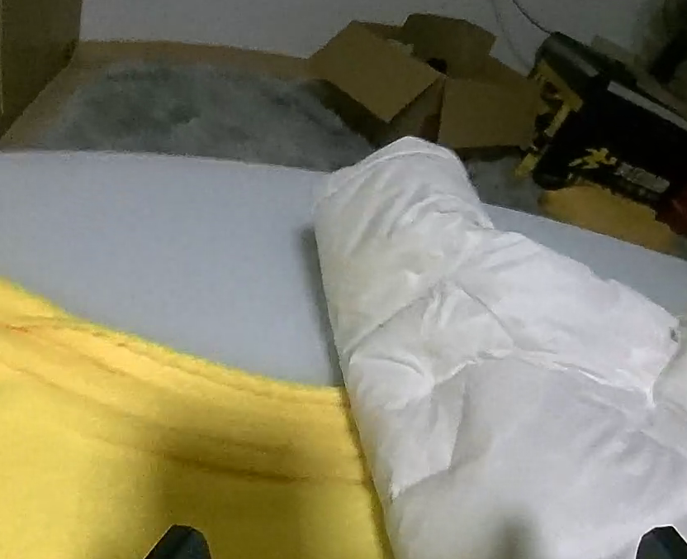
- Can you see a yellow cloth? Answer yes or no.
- Yes
